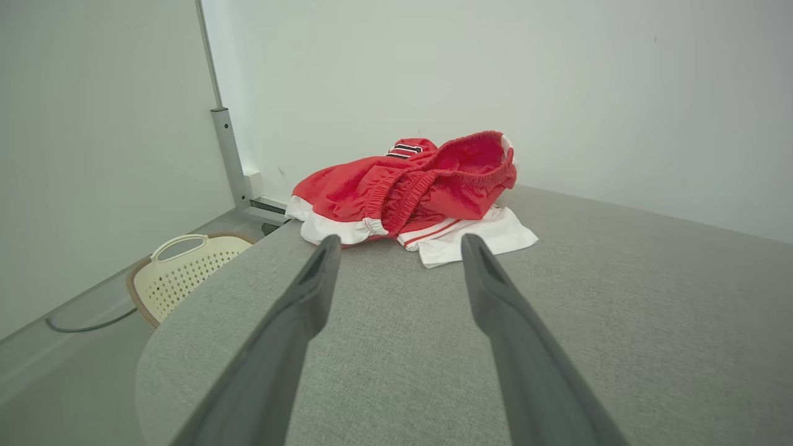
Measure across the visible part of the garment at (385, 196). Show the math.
Real size ≈ 28.4 cm
Edges: (287, 206), (513, 185)
Size in pixels = √((513 − 287)² + (206 − 185)²) = 227 px
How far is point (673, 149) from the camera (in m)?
0.53
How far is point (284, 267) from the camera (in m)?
0.32
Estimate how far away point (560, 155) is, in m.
0.61
